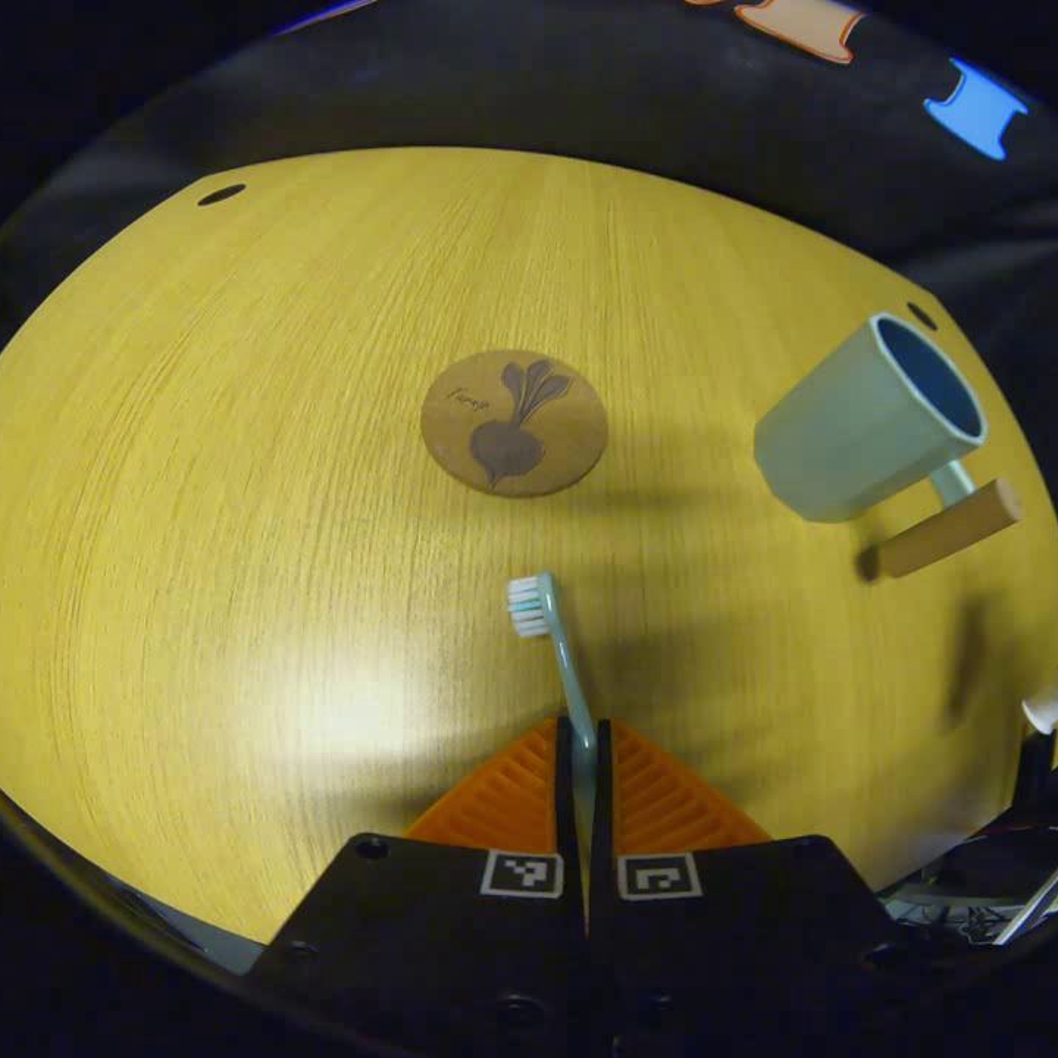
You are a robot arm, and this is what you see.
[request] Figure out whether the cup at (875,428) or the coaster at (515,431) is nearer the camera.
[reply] The nearer one is the cup.
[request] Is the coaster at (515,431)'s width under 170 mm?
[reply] yes
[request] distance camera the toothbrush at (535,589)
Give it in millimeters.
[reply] The depth is 159 mm.
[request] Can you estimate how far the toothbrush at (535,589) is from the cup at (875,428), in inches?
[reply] approx 5.9 in
